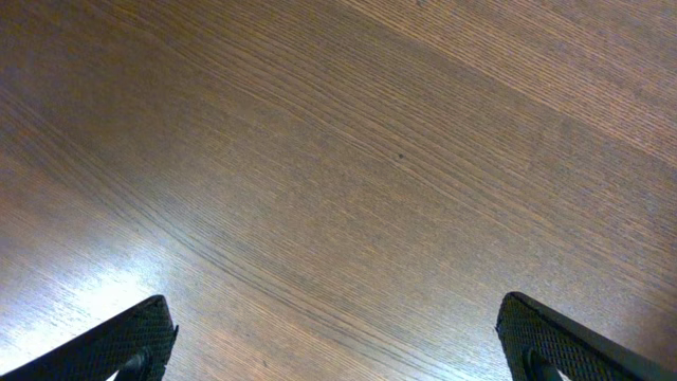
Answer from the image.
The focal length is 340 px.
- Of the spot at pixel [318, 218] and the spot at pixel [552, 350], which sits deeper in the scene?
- the spot at pixel [318, 218]
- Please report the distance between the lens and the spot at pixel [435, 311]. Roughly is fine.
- roughly 12 inches
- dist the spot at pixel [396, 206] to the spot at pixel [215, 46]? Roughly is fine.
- roughly 9 inches
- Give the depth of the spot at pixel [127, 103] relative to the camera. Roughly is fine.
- roughly 13 inches
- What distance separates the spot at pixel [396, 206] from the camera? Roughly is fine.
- roughly 12 inches
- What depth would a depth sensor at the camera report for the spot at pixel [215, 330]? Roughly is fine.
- roughly 13 inches
